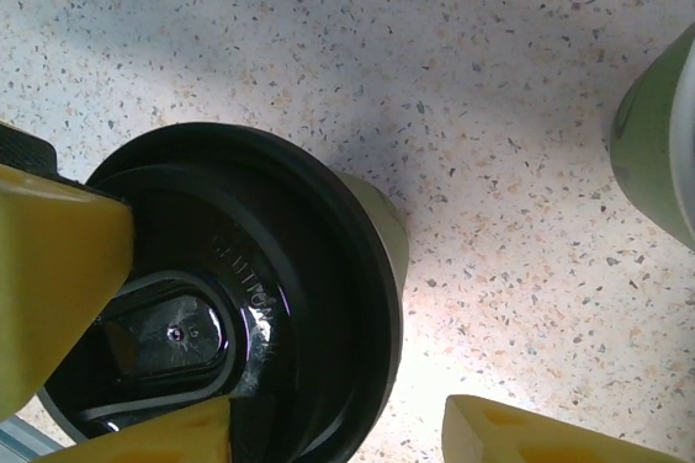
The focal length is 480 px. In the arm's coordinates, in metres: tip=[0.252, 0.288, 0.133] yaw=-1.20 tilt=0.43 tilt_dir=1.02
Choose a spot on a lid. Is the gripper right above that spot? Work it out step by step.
Lid: at (264, 296)
Spot straight below the gripper: (353, 406)
Offset right in the image ≈ -0.015 m
Offset up in the image ≈ 0.025 m
Image right, in the arm's axes = (cos(yaw), sin(yaw)) = (cos(-1.20), sin(-1.20)) = (0.362, -0.932)
Image up, in the arm's axes = (-sin(yaw), cos(yaw)) = (0.932, 0.362)
Move = offset right · image right + offset up · image up = -0.015 · (0.362, -0.932) + 0.025 · (0.932, 0.362) = (0.018, 0.023) m
Target = tip + move = (0.252, 0.288) + (0.018, 0.023) = (0.270, 0.311) m
Length of the move = √(0.018² + 0.023²) = 0.029 m
Lined up (within 0.02 m)? 0.029 ≥ 0.02, so no
